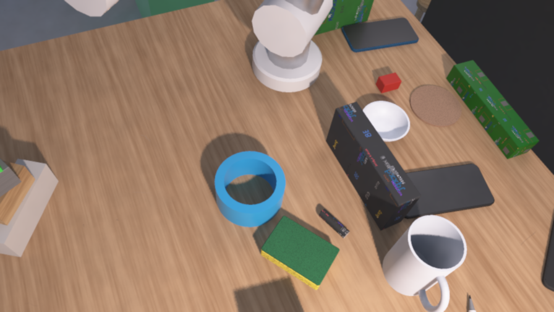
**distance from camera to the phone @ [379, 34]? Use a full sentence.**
From where the picture was taken, the phone @ [379, 34] is about 874 millimetres away.

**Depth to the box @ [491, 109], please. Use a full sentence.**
The depth of the box @ [491, 109] is 751 millimetres.

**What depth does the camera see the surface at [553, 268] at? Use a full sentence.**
The surface at [553, 268] lies at roughly 637 millimetres from the camera.

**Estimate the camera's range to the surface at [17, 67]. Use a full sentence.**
From the lens, the surface at [17, 67] is about 769 millimetres away.

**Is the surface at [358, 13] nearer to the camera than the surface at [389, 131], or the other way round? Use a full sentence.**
Comparing the surface at [389, 131] with the surface at [358, 13], the nearer to the camera is the surface at [389, 131].

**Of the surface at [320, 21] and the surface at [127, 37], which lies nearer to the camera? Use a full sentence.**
Between the surface at [320, 21] and the surface at [127, 37], the one closer to the camera is the surface at [320, 21].

